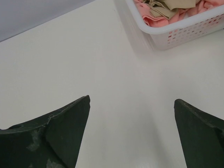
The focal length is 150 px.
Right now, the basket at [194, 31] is 25.2 centimeters from the gripper tips.
